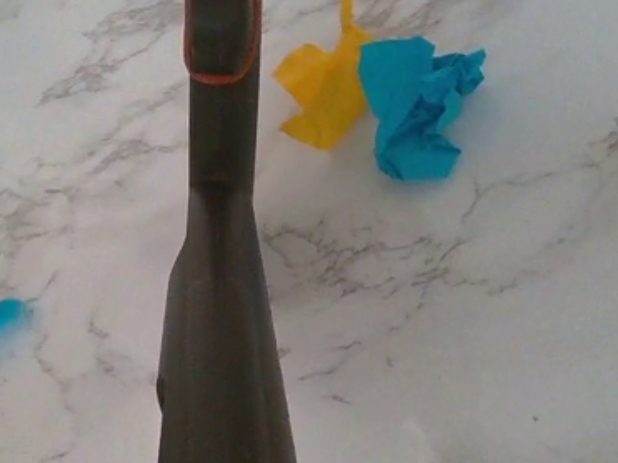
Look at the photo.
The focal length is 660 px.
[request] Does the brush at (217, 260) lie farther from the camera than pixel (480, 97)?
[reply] No.
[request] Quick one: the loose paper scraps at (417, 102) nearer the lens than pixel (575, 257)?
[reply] No.
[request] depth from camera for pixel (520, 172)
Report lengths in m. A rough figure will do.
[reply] 0.26 m.
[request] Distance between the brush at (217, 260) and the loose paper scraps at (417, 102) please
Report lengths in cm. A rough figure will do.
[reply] 17 cm.
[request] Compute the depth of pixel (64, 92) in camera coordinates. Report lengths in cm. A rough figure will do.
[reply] 41 cm.
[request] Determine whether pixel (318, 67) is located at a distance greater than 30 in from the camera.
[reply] No.
